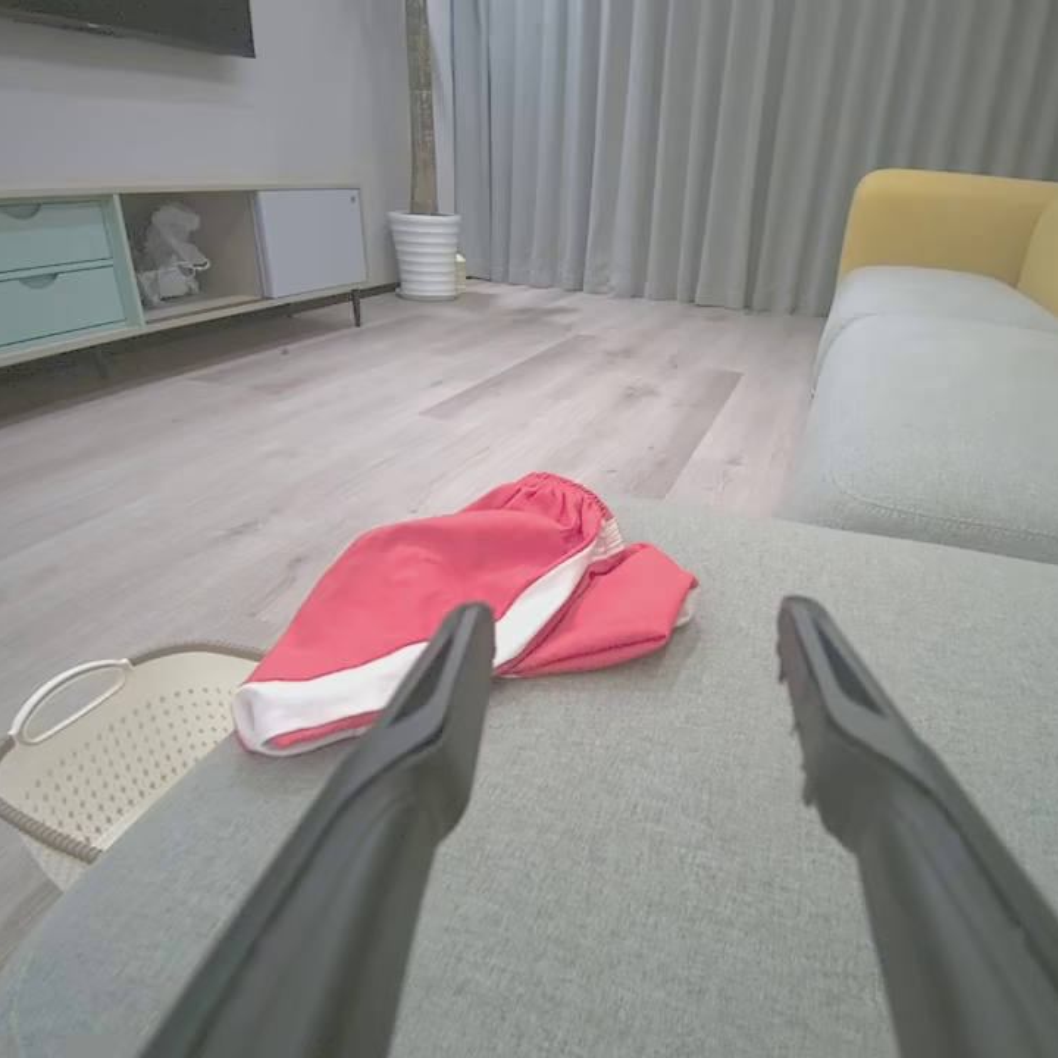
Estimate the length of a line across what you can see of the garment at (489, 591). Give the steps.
Physical span ≈ 21.0 cm
Edge pixels: (266, 655), (652, 546)
Span in the image = √((652 − 266)² + (655 − 546)²) = 401 px
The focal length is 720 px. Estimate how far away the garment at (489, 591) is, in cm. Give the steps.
Distance = focal length × physical span / span in the image = 720 × 21.0 / 401 = 37.7 cm
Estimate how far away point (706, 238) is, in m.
3.654
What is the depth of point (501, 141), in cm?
371.3
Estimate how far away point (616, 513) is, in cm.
54.0
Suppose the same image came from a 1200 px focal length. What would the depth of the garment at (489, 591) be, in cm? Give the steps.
Distance = focal length × physical span / span in the image = 1200 × 21.0 / 401 = 62.8 cm
